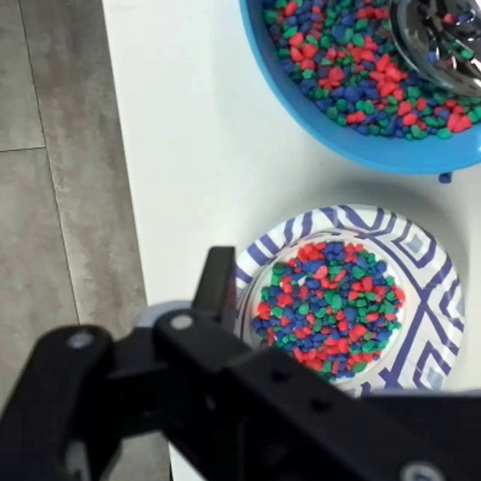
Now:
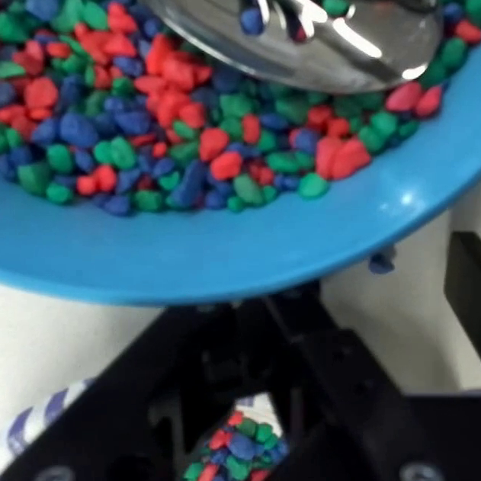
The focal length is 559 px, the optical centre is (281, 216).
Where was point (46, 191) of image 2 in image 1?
[337, 119]
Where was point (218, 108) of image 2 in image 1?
[406, 92]
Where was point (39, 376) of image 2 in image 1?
[267, 211]
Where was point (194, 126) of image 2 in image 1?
[399, 99]
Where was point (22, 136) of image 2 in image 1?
[329, 93]
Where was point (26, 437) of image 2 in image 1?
[293, 230]
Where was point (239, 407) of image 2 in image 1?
[362, 242]
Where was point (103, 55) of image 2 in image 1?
[358, 58]
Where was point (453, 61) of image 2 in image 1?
out of view
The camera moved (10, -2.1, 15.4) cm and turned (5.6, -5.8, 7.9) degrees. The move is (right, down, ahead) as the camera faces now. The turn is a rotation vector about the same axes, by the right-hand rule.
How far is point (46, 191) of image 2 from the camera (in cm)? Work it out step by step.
Match in image 1: (337, 119)
Lens distortion: small
Without the rotation = (337, 119) rotated by (-5.6, 5.8, -7.9) degrees = (383, 163)
Parallax in x = 383 − 46 = 337 px
Pixels from centre = 383 − 281 = 102 px
Depth = (focal length × move right − pixels from centre × move ahead) / parallax = (559 × 10 − 102 × 15.4) / 337 = (5590 − 1570.8) / 337 = 4019.2 / 337 = 11.9 cm
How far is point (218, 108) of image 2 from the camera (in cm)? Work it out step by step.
Match in image 1: (406, 92)
Lens distortion: small
Without the rotation = (406, 92) rotated by (-5.6, 5.8, -7.9) degrees = (449, 126)
Parallax in x = 449 − 218 = 231 px
Pixels from centre = 449 − 281 = 168 px
Depth = (focal length × move right − pixels from centre × move ahead) / parallax = (559 × 10 − 168 × 15.4) / 231 = (5590 − 2587.2) / 231 = 3002.8 / 231 = 13.0 cm
